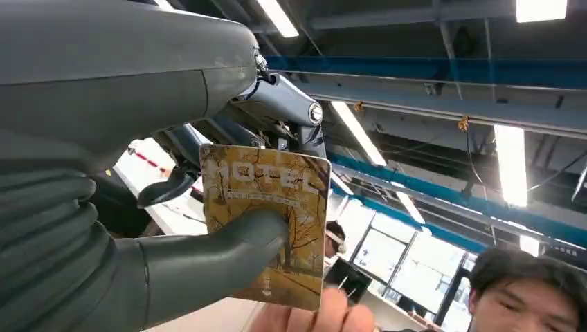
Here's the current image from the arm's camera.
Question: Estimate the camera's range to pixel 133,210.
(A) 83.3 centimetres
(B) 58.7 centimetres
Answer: A

